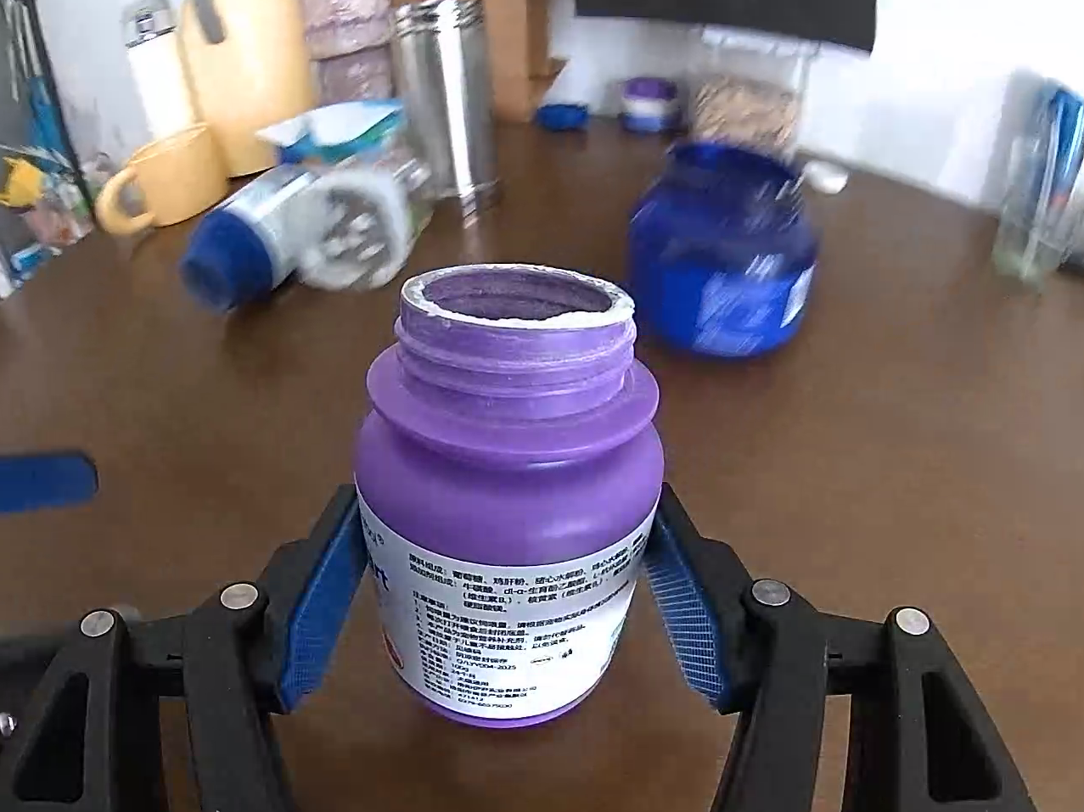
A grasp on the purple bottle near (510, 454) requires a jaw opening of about 5.4 cm.
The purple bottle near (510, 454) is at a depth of 7.7 cm.
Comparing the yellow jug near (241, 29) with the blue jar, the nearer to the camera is the blue jar.
